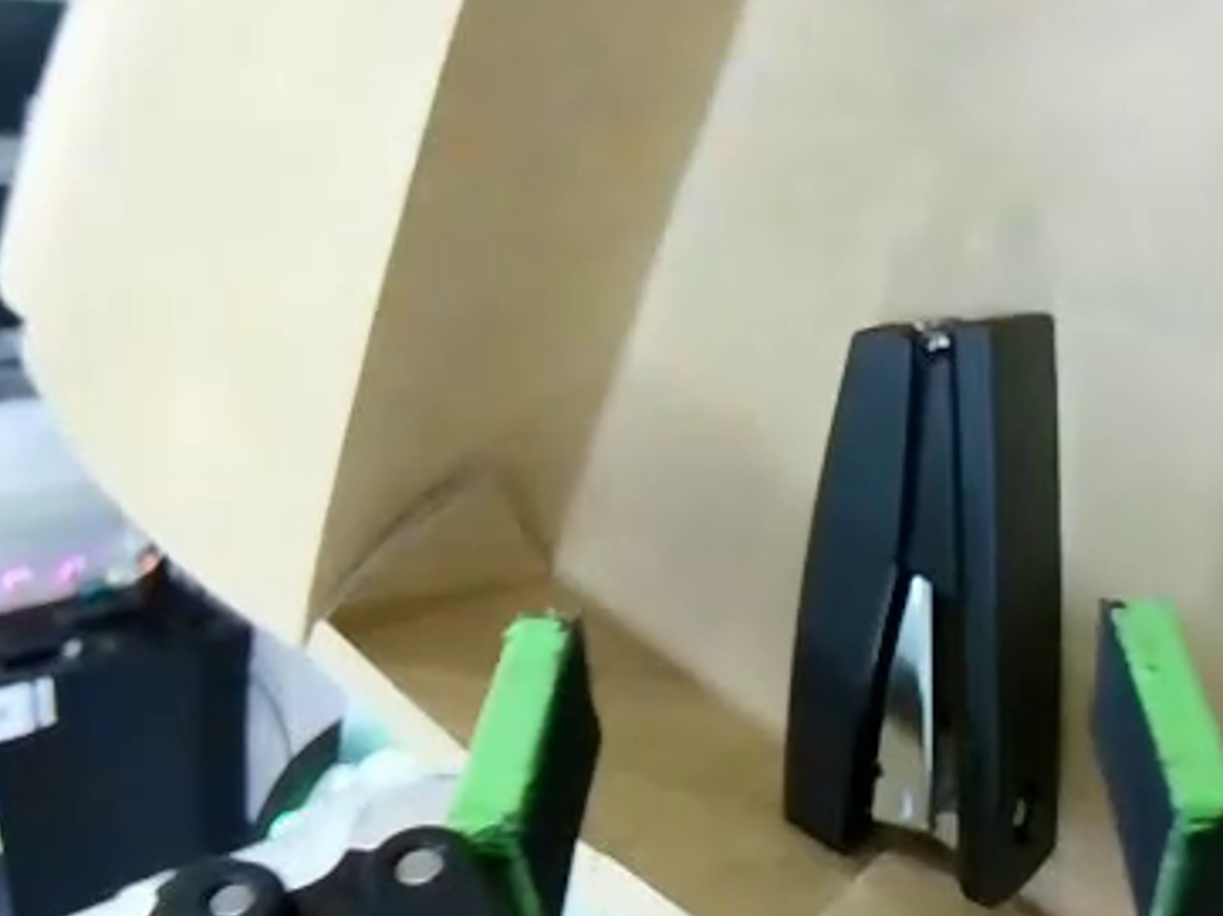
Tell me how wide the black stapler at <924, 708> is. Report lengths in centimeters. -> 5.2 centimeters.
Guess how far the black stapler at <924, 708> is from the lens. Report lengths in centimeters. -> 24.3 centimeters.
